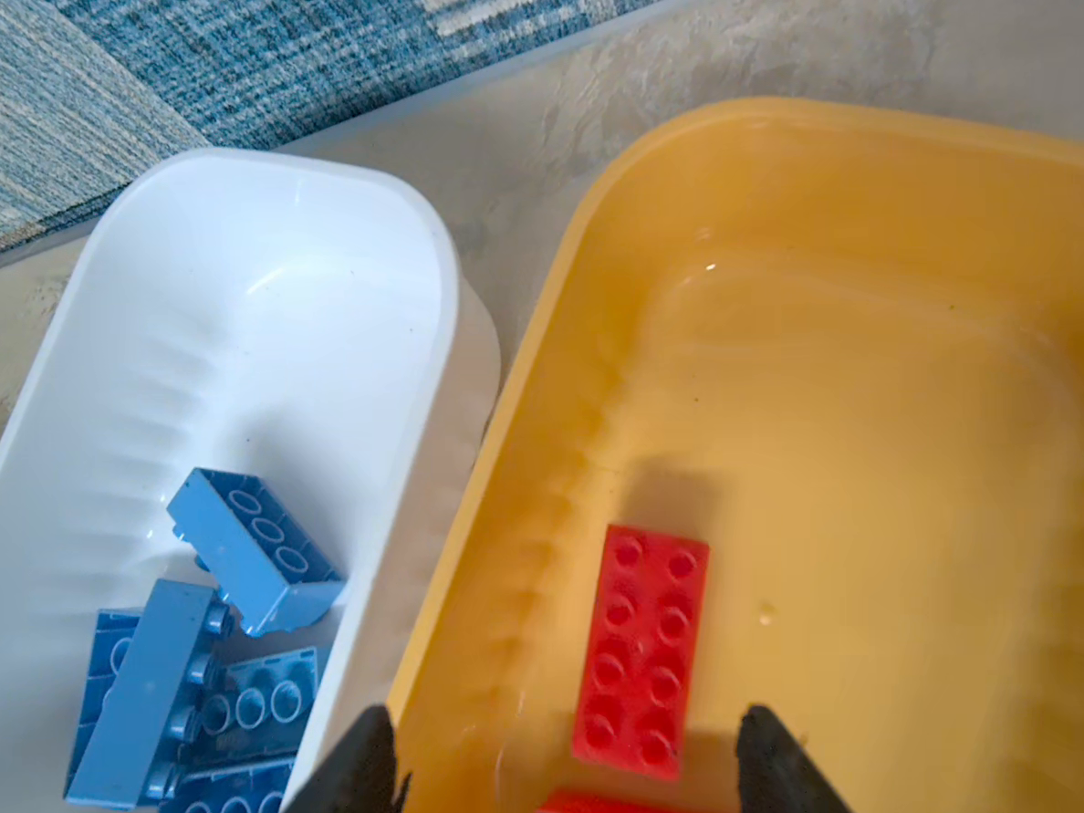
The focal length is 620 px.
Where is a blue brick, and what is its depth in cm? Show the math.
Location: (281, 583)
Opposite edges: (191, 473), (308, 624)
Apparent size = sqrt((308 - 191)^2 + (624 - 473)^2) = 191 px
Physical size: about 6.9 cm
Depth = focal length * physical size / apparent size = 620 * 6.9 / 191 = 22.4 cm
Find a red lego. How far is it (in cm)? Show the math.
Location: (628, 731)
Opposite edges: (588, 643), (692, 661)
Apparent size = sqrt((692 - 588)^2 + (661 - 643)^2) = 106 px
Physical size: about 3.1 cm
Depth = focal length * physical size / apparent size = 620 * 3.1 / 106 = 18.1 cm
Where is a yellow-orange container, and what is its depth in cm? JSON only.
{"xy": [932, 359], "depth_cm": 19.5}
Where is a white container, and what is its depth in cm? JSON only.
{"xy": [269, 336], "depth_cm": 27.7}
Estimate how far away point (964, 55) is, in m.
0.219
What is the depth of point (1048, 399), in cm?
18.2
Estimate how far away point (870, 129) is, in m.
0.155
